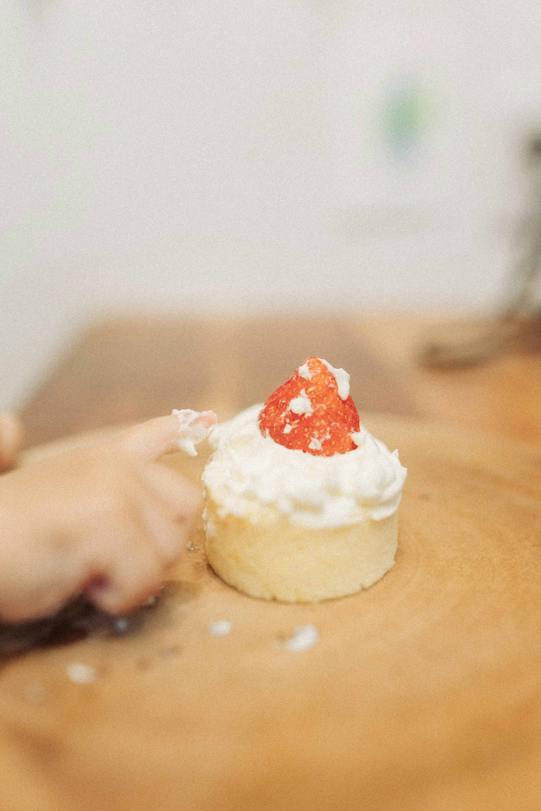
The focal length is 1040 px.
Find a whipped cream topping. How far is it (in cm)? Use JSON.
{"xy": [300, 478], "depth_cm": 32.7}
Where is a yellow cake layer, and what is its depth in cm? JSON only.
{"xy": [298, 555], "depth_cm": 32.9}
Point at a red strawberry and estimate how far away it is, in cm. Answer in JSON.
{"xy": [311, 411], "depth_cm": 34.0}
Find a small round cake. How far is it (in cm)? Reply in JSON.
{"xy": [302, 494], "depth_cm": 32.4}
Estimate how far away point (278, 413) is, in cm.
34.8
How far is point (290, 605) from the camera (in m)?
0.327
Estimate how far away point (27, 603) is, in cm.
28.4
